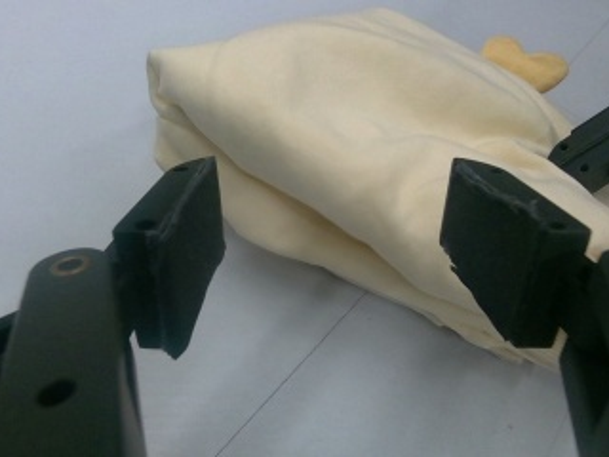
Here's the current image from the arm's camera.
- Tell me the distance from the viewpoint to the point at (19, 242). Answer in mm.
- Around 176 millimeters.
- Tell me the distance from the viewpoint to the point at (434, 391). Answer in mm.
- Around 168 millimeters.
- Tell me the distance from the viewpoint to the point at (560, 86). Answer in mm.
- Around 294 millimeters.
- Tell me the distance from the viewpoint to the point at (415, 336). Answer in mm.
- Around 179 millimeters.
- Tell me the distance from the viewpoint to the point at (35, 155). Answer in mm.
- Around 201 millimeters.
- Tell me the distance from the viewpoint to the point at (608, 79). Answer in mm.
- Around 308 millimeters.
